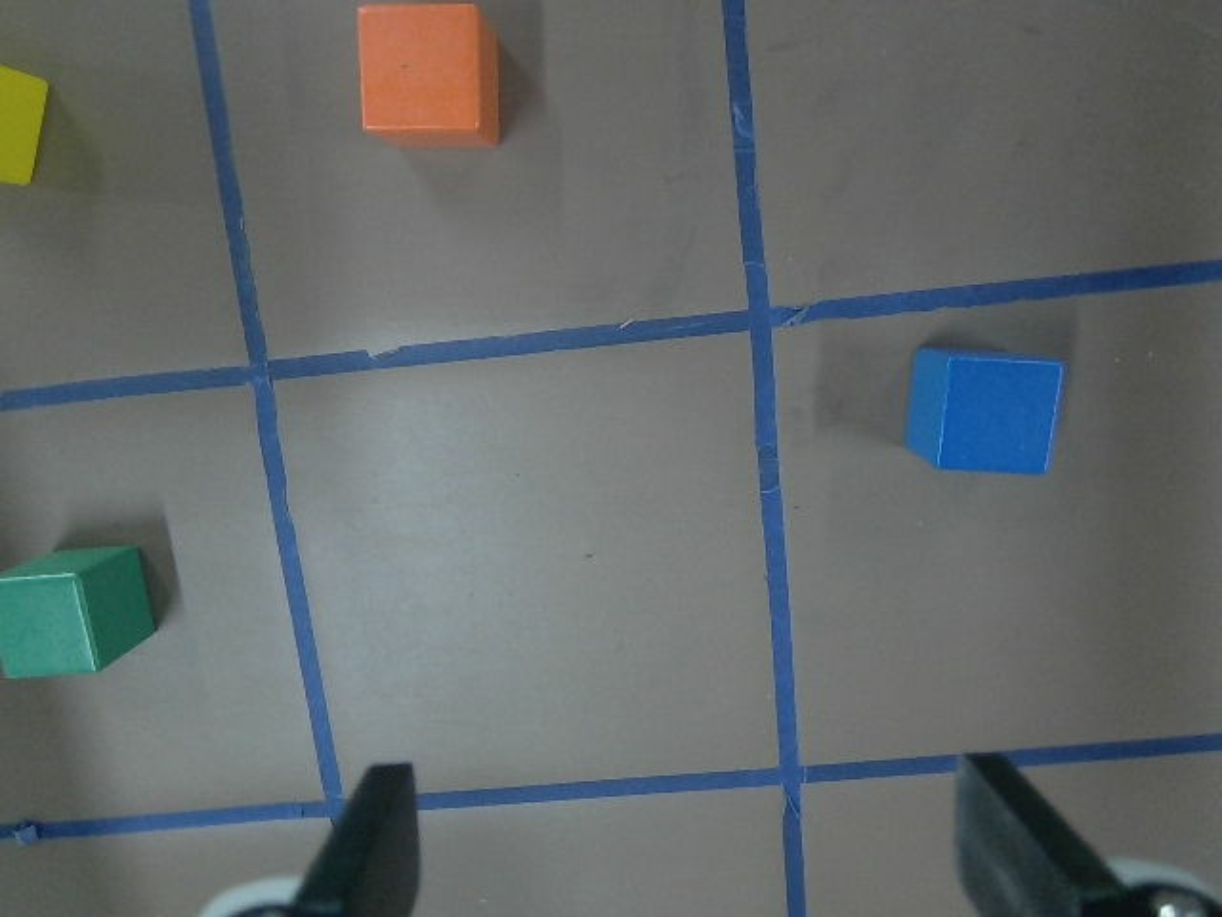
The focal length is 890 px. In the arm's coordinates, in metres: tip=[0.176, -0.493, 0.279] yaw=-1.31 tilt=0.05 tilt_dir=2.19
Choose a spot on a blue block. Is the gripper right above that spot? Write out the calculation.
Blue block: at (982, 409)
Going straight down, the gripper lands at: (665, 502)
Gap right in the picture ~ 0.134 m
Gap up in the picture ~ 0.047 m
Picture right, in the arm's axes = (cos(yaw), sin(yaw)) = (cos(-1.31), sin(-1.31)) = (0.258, -0.966)
Picture up, in the arm's axes = (-sin(yaw), cos(yaw)) = (0.966, 0.258)
Move = gap right * picture right + gap up * picture up = 0.134 * (0.258, -0.966) + 0.047 * (0.966, 0.258) = (0.080, -0.117) m
New position = tip + move = (0.176, -0.493) + (0.080, -0.117) = (0.256, -0.610) m
Length of the move = sqrt(0.080**2 + (-0.117)**2) = 0.142 m
Lined up (within 0.02 m)? 0.142 >= 0.02, so no
